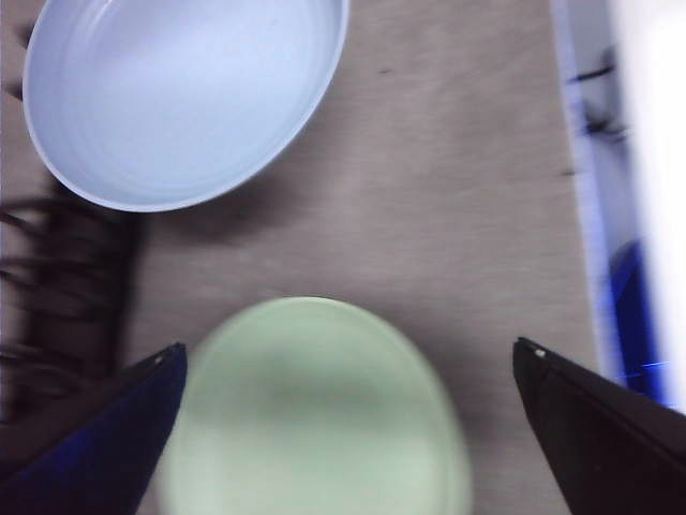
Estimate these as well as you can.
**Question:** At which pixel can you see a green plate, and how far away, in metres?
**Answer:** x=316, y=412, 0.32 m

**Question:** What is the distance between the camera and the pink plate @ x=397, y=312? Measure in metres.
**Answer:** no pink plate in this image

